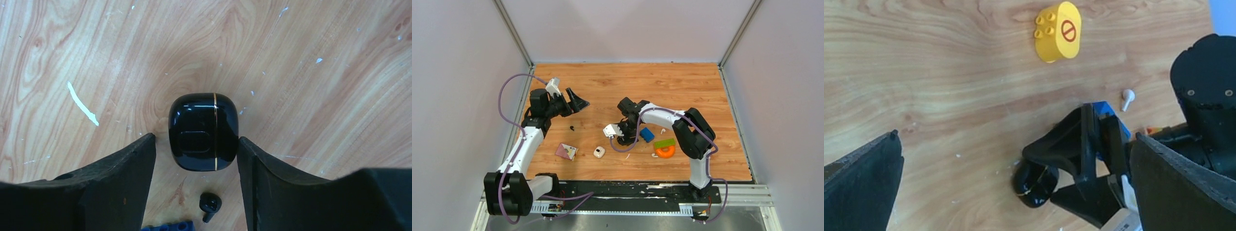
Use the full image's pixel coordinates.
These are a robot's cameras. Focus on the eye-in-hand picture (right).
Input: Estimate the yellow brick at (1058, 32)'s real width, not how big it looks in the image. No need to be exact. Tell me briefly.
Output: 2in
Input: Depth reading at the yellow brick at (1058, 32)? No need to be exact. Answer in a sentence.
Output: The depth is 16in.
